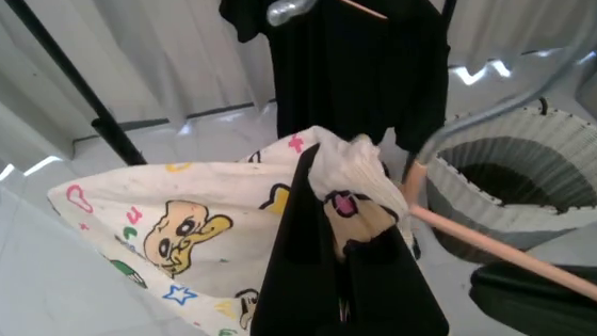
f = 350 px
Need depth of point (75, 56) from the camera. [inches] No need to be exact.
53 in
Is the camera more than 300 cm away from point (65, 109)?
No
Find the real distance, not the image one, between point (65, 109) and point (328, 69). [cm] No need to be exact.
136 cm
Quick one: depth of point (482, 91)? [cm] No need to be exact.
160 cm
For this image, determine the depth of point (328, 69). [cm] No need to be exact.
66 cm
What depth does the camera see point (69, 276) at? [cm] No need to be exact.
128 cm
